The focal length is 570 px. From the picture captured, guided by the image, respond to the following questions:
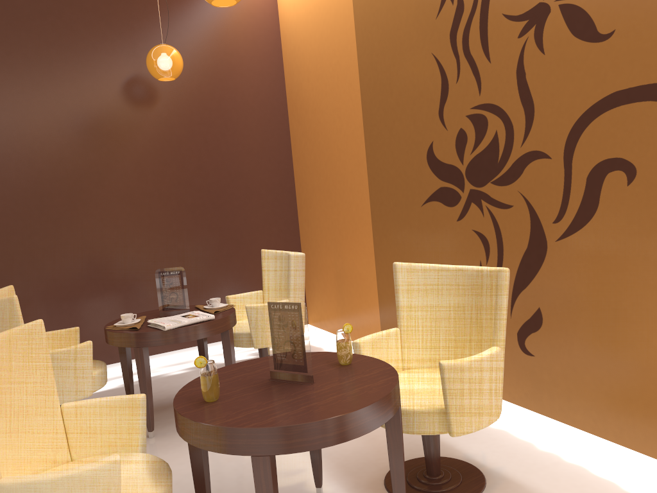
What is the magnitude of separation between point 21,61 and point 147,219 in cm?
163

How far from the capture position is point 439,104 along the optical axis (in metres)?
3.61

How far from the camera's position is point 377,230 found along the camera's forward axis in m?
4.49

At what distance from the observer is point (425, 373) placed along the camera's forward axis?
9.42ft

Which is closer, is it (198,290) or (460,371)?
(460,371)

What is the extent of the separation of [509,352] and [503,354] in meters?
0.87

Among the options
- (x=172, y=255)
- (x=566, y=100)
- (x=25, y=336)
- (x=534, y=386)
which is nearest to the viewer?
(x=25, y=336)

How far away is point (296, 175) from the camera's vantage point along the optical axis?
230 inches

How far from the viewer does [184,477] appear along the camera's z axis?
2986 mm

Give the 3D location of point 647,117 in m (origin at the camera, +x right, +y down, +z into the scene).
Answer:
(1.33, -0.54, 2.38)

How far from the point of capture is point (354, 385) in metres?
2.13

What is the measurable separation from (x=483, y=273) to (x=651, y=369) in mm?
823

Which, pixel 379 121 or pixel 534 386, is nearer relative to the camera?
pixel 534 386

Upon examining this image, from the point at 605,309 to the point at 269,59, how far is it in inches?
166

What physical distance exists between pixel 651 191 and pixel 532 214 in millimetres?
675

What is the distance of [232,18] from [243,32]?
0.16 metres

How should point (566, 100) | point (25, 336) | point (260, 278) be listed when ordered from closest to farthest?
1. point (25, 336)
2. point (566, 100)
3. point (260, 278)

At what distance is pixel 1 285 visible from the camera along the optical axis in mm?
4611

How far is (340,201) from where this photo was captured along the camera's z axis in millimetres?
5006

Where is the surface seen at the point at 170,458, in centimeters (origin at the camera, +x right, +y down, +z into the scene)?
(-90, 121, 324)

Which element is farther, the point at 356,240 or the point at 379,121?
the point at 356,240

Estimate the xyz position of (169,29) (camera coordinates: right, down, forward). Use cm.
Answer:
(-147, -201, 528)

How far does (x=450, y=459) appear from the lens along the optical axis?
2.89m
